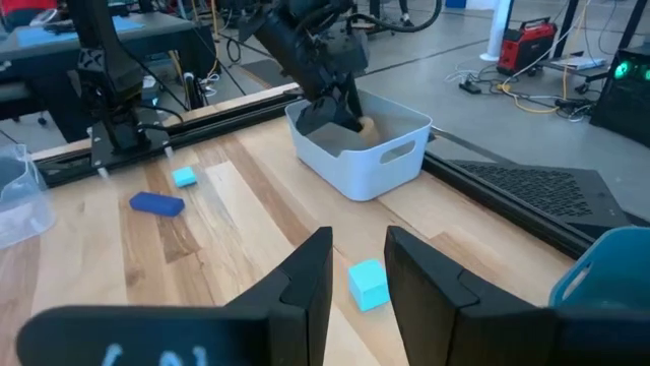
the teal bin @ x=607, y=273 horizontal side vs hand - Right.
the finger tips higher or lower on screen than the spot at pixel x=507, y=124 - Lower.
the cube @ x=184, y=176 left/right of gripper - Left.
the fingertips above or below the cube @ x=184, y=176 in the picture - Below.
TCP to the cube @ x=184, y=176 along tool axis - 37.2 centimetres.
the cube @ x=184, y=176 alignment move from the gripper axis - Left by 23.0 centimetres, down by 10.6 centimetres.
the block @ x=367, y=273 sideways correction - Right by 2.3 centimetres.
